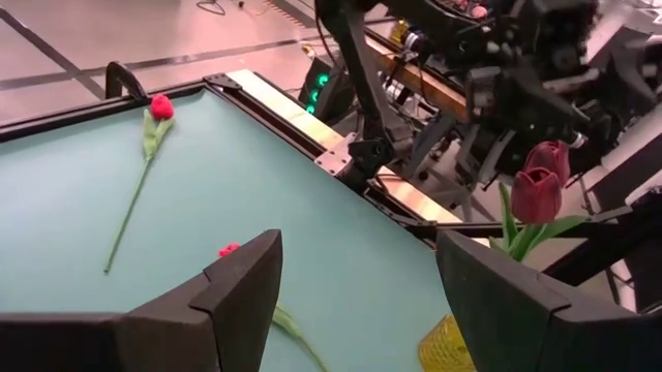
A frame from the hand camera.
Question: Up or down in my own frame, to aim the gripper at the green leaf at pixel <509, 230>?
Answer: down

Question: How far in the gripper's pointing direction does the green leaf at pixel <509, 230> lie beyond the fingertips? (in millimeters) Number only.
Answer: 190

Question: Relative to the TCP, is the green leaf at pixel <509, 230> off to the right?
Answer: yes

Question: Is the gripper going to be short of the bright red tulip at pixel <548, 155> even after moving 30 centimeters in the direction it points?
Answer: no

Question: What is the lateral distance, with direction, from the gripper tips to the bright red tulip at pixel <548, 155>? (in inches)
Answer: right by 6.6

